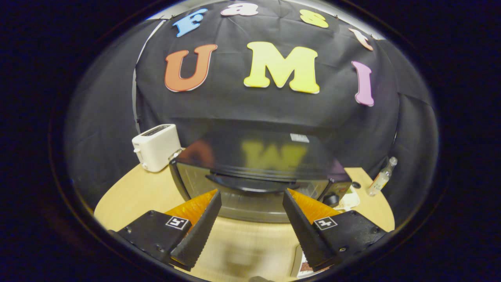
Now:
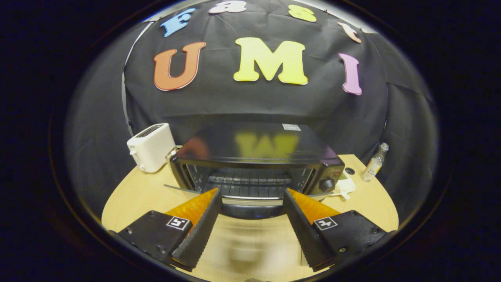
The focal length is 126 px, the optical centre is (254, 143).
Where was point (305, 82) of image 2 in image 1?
[317, 91]
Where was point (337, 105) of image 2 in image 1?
[349, 116]
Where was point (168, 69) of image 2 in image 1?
[179, 70]
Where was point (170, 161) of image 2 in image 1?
[170, 164]
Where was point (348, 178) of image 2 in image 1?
[354, 192]
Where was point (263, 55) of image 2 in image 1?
[274, 61]
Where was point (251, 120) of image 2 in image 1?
[260, 127]
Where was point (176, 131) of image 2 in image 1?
[182, 132]
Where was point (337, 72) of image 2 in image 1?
[350, 81]
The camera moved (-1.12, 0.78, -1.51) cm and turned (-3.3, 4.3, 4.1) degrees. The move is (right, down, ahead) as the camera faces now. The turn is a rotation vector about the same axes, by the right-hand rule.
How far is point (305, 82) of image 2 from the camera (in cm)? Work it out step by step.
Same point in image 1: (317, 91)
Lens distortion: too large to triangulate
Depth ≈ 49.3 cm
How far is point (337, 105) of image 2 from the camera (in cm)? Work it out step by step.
Same point in image 1: (349, 116)
Lens distortion: too large to triangulate
Depth ≈ 52.4 cm
